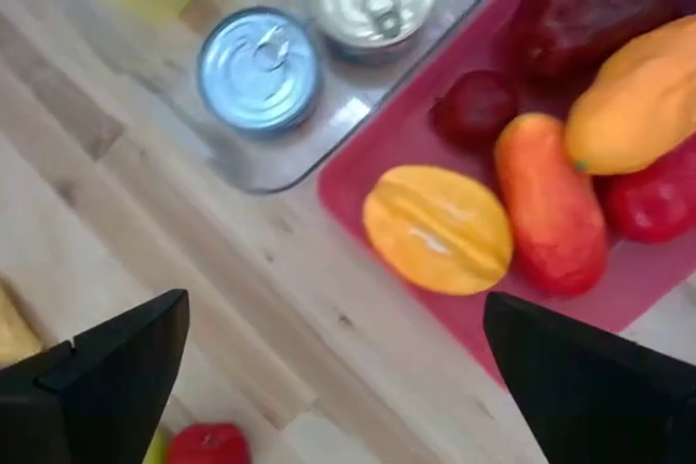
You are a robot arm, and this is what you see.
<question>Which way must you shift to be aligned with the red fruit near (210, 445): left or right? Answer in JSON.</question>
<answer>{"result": "left"}</answer>
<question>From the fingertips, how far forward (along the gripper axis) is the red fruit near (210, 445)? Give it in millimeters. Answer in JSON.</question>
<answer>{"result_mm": 130}</answer>
